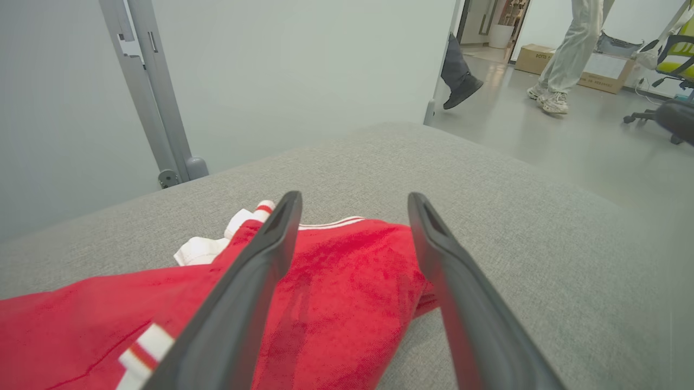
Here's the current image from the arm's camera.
(1) With point <417, 338> as zero, what's the depth of point <98, 173>? Use a full sentence.
Solution: Relative to the camera, point <98, 173> is deeper than point <417, 338> by 291 millimeters.
(2) what depth is point <389, 163> at
Use a full sentence.
Solution: The estimated depth of point <389, 163> from the camera is 404 millimeters.
(3) Which is the far one, point <186, 72> or point <396, 73>? Use a full sentence.
Solution: Of point <186, 72> and point <396, 73>, the camera is farther from point <396, 73>.
(4) Quick one: depth of point <428, 35>? Use a full sentence.
Solution: The depth of point <428, 35> is 911 millimeters.
(5) Can you estimate how far point <417, 338> is from point <98, 173>? Use a full sentence.
Solution: Measured point to point, point <98, 173> and point <417, 338> are 613 millimeters apart.
(6) Distance of point <112, 132> from the lens? Use a full sentence.
Solution: Relative to the camera, point <112, 132> sits at a depth of 467 millimeters.
